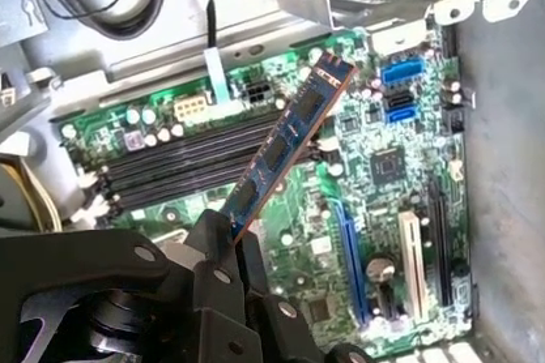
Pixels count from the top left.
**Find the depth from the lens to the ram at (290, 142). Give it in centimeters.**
14.6

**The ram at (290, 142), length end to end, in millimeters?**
53

